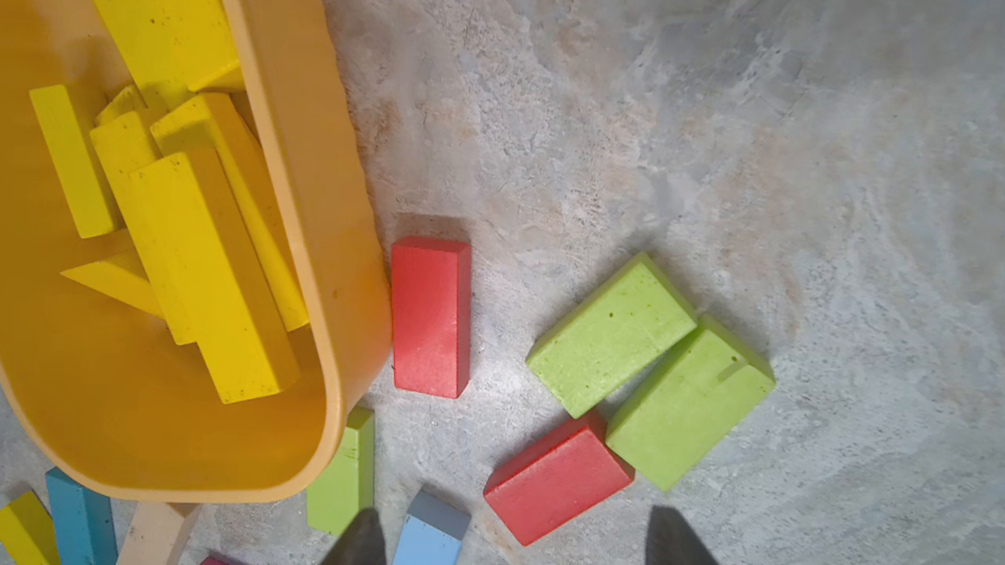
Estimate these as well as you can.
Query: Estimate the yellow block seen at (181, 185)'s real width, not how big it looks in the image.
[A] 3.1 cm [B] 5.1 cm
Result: A
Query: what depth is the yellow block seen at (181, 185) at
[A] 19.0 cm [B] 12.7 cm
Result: A
